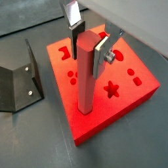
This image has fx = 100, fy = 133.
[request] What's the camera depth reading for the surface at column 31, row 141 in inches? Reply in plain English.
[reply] The z-distance from the camera to the surface at column 31, row 141 is 9.4 inches.
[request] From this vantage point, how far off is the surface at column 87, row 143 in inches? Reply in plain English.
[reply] From the lens, the surface at column 87, row 143 is about 9.3 inches away.
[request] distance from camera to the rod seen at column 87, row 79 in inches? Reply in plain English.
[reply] Seen from the camera, the rod seen at column 87, row 79 lies at a depth of 5.8 inches.
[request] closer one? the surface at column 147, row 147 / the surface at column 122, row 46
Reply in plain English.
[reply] Measured from the camera, the closer of the surface at column 147, row 147 and the surface at column 122, row 46 is the surface at column 147, row 147.
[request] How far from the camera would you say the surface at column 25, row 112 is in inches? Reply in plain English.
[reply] Looking through the camera, the surface at column 25, row 112 is about 10.6 inches away.
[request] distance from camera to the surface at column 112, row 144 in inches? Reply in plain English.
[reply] Judging by eye, the surface at column 112, row 144 is 9.2 inches from the camera.
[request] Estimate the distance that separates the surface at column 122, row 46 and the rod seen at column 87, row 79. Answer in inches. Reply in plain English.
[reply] The real-world distance between the surface at column 122, row 46 and the rod seen at column 87, row 79 is approximately 8.4 inches.
